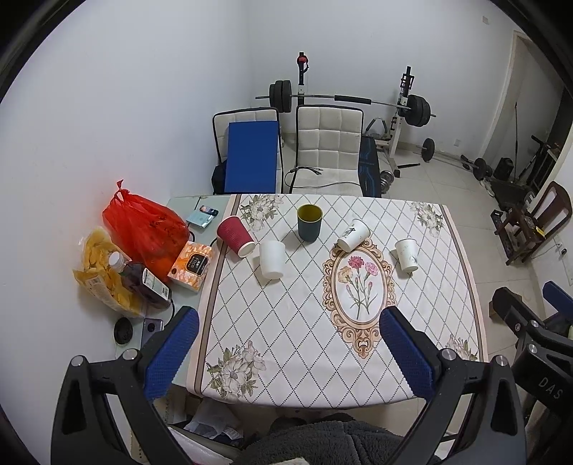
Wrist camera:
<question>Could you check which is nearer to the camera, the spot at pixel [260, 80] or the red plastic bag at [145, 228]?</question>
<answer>The red plastic bag at [145, 228].</answer>
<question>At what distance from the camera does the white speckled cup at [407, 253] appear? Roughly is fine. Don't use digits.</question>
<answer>Fifty-seven centimetres.</answer>
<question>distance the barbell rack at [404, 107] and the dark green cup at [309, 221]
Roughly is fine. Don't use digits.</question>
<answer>One hundred ninety-one centimetres.</answer>
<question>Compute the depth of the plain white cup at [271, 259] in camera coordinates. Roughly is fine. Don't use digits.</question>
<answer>Fifty-nine centimetres.</answer>
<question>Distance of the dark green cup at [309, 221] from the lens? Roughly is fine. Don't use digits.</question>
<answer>Sixty-five centimetres.</answer>
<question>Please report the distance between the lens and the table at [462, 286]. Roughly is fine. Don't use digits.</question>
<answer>Fifty-four centimetres.</answer>
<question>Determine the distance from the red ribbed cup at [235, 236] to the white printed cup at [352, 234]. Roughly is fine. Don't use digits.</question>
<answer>Thirty-four centimetres.</answer>
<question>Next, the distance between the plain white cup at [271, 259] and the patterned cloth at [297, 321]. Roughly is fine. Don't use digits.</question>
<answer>Eighteen centimetres.</answer>
